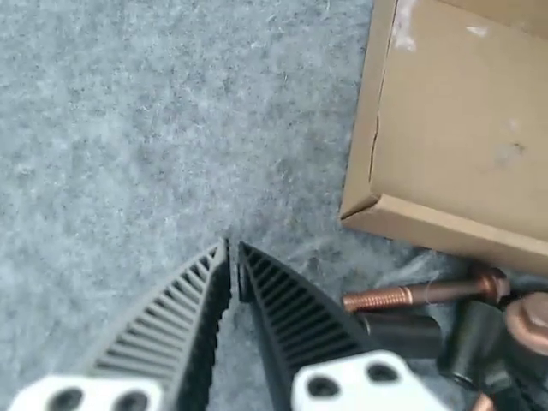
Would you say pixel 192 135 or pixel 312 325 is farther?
pixel 192 135

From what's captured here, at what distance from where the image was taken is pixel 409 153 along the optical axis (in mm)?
197

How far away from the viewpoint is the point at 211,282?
0.347 feet

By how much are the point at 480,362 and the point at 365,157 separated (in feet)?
0.311

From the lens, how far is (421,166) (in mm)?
196

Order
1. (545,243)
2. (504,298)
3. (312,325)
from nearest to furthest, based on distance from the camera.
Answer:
(312,325)
(545,243)
(504,298)

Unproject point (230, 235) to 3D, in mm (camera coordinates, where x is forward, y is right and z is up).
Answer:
(170, -18, -13)

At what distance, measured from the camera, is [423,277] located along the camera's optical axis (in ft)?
0.560

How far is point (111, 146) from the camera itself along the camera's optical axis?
174mm

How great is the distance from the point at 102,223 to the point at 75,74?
0.075 m

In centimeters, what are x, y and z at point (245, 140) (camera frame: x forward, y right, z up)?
(18.5, -1.3, 3.1)

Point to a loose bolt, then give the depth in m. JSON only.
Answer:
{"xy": [419, 294], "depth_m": 0.167}

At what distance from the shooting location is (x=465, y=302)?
0.171 meters

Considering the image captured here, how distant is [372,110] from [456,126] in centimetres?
7.2

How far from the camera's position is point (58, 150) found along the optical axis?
16.9 cm

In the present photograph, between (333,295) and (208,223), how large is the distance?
0.063 metres

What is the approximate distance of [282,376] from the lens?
0.255 ft

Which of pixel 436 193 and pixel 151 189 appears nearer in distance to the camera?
pixel 151 189
